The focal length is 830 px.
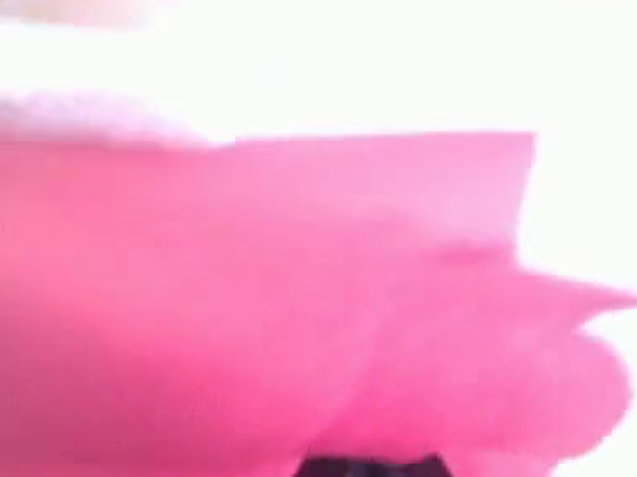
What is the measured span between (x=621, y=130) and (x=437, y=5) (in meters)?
0.050

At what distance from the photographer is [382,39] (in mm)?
190

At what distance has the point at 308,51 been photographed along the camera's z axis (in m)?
0.190

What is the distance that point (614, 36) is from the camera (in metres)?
0.186

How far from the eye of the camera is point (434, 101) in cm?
18.6

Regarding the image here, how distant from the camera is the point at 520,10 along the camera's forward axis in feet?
0.620

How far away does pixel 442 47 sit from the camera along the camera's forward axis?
0.189 m

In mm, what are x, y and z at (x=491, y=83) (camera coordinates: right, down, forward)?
(39, -35, 186)

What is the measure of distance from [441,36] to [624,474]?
10.3 centimetres

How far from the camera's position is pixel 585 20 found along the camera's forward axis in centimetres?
18.7

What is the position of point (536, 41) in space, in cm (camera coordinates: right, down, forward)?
(5.0, -4.5, 18.7)

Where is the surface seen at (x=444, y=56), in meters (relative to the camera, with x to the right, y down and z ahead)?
(0.029, -0.042, 0.188)

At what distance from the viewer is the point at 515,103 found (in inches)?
7.25

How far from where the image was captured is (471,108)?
0.606 feet
